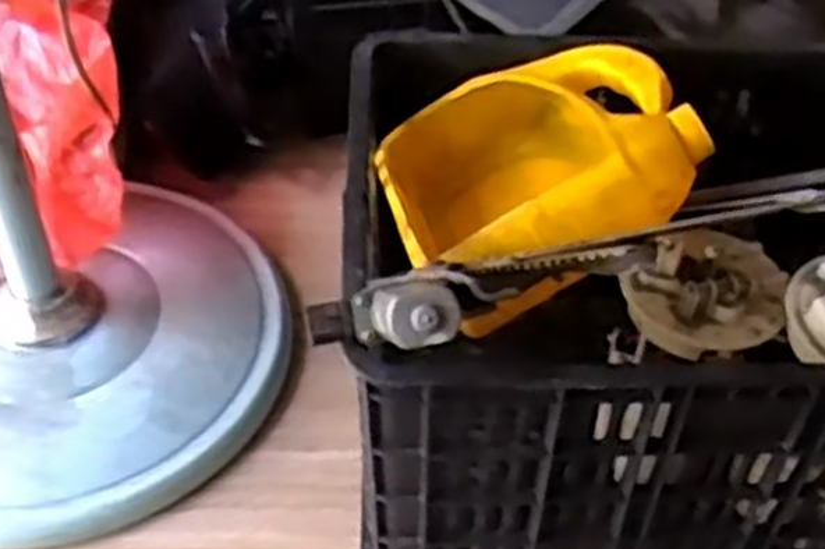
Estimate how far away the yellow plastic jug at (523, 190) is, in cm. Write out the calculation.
Edge pixels: (406, 255), (669, 79)
Actual span: about 23.7 cm
Span in the image = sqrt((669 - 406)^2 + (255 - 79)^2) = 316 px
Focal length: about 1090 px
Distance = focal length * actual span / span in the image = 1090 * 23.7 / 316 = 81.8 cm
